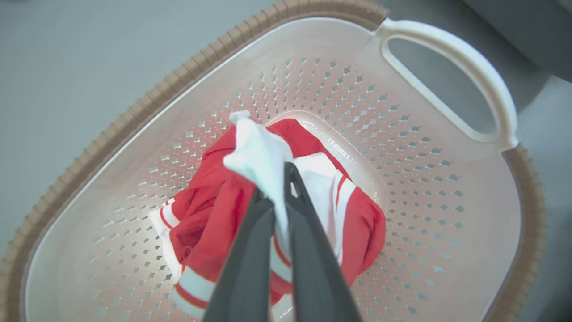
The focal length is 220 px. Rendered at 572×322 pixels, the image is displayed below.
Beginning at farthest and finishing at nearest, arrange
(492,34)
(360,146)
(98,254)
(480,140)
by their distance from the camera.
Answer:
(492,34) > (360,146) > (98,254) > (480,140)

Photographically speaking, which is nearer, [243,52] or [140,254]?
[243,52]

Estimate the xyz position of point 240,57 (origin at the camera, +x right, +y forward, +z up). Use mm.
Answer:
(-31, 149, 66)

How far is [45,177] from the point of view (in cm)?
25.3

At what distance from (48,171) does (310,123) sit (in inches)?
13.03

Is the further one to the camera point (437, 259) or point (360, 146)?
point (360, 146)

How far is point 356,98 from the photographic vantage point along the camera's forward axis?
0.656 feet

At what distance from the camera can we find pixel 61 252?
0.133 m

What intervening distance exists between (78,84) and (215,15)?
0.665 ft

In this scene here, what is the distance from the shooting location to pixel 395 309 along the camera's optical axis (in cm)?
16.4

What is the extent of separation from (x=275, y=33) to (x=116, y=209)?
0.179 meters

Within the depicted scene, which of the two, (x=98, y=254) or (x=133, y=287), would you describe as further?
(x=133, y=287)

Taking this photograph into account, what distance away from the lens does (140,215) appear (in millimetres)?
198

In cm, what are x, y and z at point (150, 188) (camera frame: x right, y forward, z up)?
(-11.8, 18.6, -2.9)

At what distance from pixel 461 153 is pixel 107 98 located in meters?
0.383

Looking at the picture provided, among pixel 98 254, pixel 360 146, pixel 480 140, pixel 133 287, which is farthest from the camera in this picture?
pixel 360 146

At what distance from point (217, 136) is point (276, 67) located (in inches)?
3.41

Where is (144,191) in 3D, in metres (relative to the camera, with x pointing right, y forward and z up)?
(-0.121, 0.183, -0.031)

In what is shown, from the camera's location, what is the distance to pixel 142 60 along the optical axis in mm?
282

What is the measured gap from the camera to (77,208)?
133mm

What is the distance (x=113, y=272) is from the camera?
0.169 m

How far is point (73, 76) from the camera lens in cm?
27.3
